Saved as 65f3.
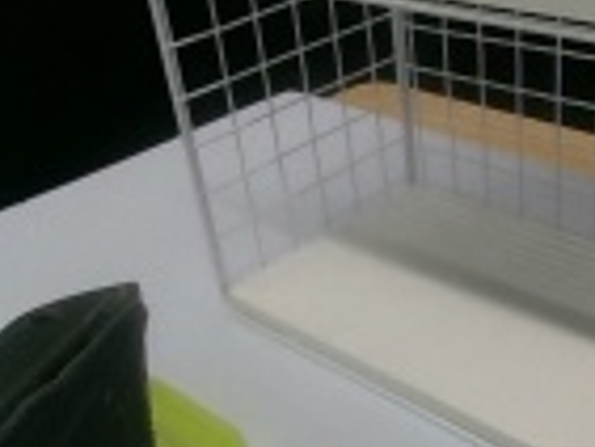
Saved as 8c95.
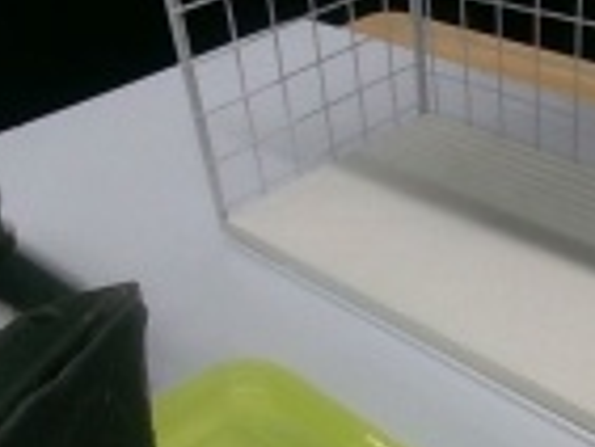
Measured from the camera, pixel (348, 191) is forty-nine centimetres away.
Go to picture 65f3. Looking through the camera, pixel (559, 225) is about fifty-three centimetres away.
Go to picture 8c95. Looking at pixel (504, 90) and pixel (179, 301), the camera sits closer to pixel (179, 301).
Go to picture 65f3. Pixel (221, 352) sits forty-eight centimetres from the camera.
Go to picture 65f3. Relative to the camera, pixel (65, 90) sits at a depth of ninety centimetres.
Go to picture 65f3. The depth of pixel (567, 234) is fifty centimetres.
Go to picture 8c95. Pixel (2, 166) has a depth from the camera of sixty centimetres.
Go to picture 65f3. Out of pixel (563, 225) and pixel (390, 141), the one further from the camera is pixel (390, 141).
